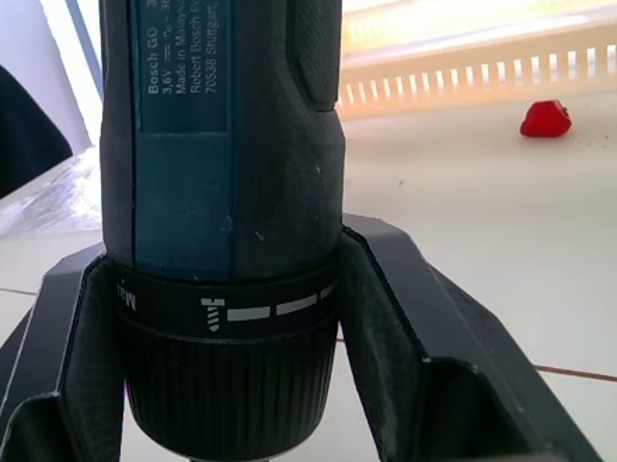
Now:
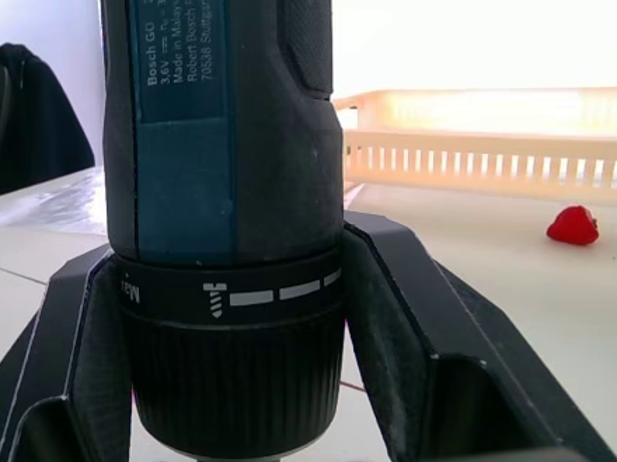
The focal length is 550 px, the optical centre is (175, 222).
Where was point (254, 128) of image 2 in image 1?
moved
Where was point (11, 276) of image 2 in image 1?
[6, 293]
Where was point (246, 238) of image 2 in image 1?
moved
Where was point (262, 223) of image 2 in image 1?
moved
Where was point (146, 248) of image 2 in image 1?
moved
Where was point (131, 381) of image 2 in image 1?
on the gripper
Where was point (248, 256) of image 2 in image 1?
moved
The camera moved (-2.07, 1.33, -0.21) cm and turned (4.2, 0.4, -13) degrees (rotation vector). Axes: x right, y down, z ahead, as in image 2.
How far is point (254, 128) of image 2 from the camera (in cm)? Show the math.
Same point in image 1: it moved, so can't triangulate
Estimated depth ≈ 7.4 cm
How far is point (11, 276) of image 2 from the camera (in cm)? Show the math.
Same point in image 1: (6, 293)
Lens distortion: small
Without the rotation = (6, 293) rotated by (-4.2, -0.4, 13) degrees = (-16, 293)
Disparity in x = -16 − 11 = -27 px
Pixels from centre = -16 − 175 = -191 px
Depth = (focal length × move right − pixels from centre × move ahead) / disparity = (550 × (-2.07) − (-191) × (-0.21)) / (-27) = (-1138.5 − 40.11) / (-27) = -1178.61 / (-27) = 43.7 cm
